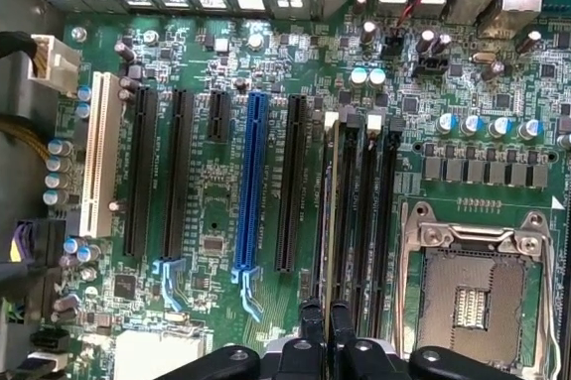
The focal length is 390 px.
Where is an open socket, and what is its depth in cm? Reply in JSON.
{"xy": [478, 296], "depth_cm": 19.5}
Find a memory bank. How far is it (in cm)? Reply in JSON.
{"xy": [366, 211], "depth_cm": 19.8}
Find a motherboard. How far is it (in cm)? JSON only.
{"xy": [214, 190], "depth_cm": 20.9}
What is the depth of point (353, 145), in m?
0.198
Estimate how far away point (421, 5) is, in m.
0.187
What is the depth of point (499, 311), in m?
0.193
